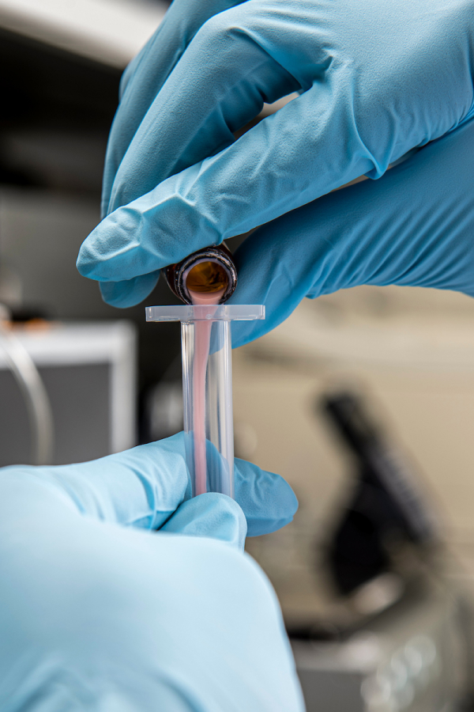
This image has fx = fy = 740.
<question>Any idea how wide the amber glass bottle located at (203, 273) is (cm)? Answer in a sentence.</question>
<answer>Measured across, the amber glass bottle located at (203, 273) comes to 1.9 centimetres.</answer>
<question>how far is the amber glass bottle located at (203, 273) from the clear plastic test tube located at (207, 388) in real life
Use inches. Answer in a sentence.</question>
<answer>The direct distance between the clear plastic test tube located at (207, 388) and the amber glass bottle located at (203, 273) works out to 1.2 inches.</answer>
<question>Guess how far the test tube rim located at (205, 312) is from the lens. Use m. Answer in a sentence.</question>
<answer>In camera coordinates, the test tube rim located at (205, 312) has a depth of 0.191 metres.</answer>
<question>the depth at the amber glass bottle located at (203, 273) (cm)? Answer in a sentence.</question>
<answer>Seen from the camera, the amber glass bottle located at (203, 273) lies at a depth of 20.0 centimetres.</answer>
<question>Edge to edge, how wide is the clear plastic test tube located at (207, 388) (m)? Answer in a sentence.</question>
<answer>A gripper closing on the clear plastic test tube located at (207, 388) needs an opening of about 0.013 metres.</answer>
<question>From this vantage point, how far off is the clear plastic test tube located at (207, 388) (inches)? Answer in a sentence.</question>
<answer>From the lens, the clear plastic test tube located at (207, 388) is about 7.8 inches away.</answer>
